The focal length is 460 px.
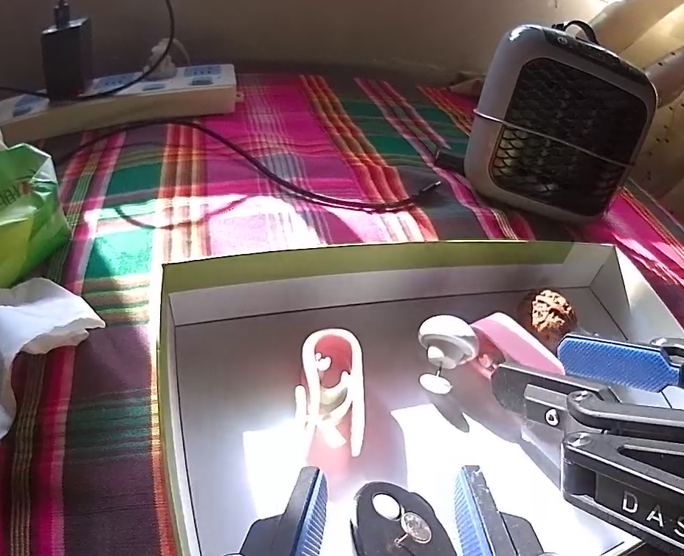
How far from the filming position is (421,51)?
535 millimetres

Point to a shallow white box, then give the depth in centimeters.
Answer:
[389, 262], 19.7 centimeters

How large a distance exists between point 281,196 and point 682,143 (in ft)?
2.32

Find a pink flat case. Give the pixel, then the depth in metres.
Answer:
(518, 344), 0.175 metres

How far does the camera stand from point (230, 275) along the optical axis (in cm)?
17.9

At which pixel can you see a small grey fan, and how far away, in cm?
(562, 122), 25.8 cm

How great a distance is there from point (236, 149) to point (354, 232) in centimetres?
11.4

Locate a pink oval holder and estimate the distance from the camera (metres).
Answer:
(333, 394), 0.156 metres

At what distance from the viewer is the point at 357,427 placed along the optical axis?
150 millimetres

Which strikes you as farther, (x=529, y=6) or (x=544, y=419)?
(x=529, y=6)

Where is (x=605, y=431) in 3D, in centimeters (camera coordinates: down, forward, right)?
(4.0, 10.6, 7.3)

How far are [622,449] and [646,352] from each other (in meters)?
0.07

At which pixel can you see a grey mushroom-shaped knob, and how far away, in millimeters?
(446,340), 175 millimeters

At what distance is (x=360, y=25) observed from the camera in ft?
1.63

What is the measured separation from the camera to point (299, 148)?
1.075 feet

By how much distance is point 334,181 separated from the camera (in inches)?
11.66

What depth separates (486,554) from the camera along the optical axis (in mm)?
72

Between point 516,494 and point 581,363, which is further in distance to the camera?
point 581,363

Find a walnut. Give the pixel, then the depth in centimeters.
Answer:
(550,310), 19.6 centimeters

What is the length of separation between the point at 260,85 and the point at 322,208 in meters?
0.24

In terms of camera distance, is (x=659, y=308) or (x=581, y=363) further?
(x=659, y=308)

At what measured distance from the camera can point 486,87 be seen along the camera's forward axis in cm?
27.2

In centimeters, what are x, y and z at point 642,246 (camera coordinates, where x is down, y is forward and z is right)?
(-3.6, 32.0, 24.7)
